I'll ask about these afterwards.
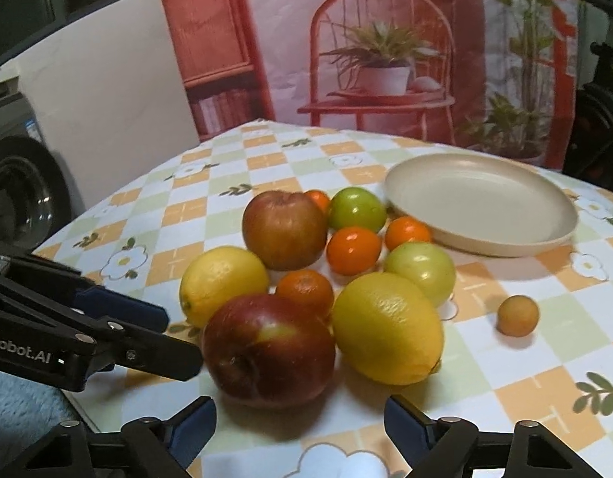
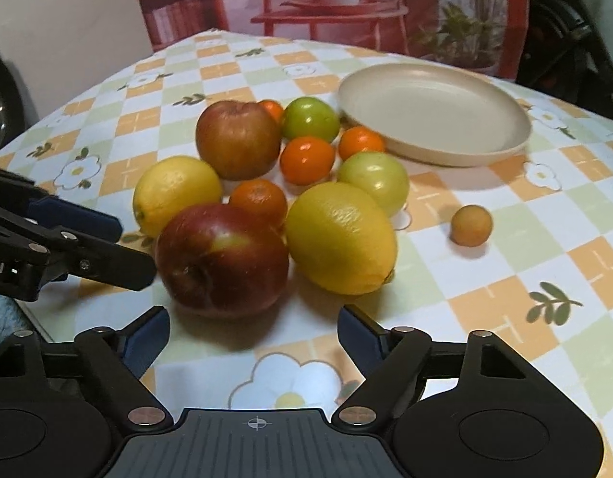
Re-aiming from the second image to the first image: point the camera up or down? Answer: Up.
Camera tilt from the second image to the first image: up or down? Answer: Up.
